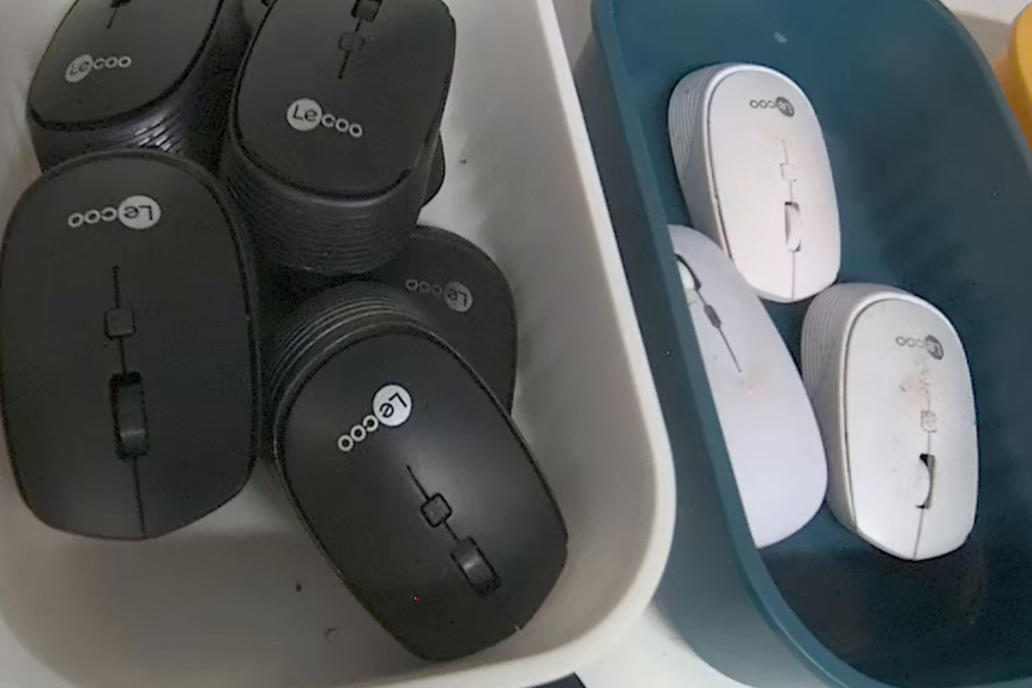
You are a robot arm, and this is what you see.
If a short strip of tape had to go all the way around its width, which is it more likely to reach around, the white mouse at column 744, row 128 or the smooth white plastic tub at column 241, row 602?
A) the smooth white plastic tub B) the white mouse
B) the white mouse
Would the NumPy slice img[:, :img.shape[1] // 2] include the white mouse?
A) no B) yes
A) no
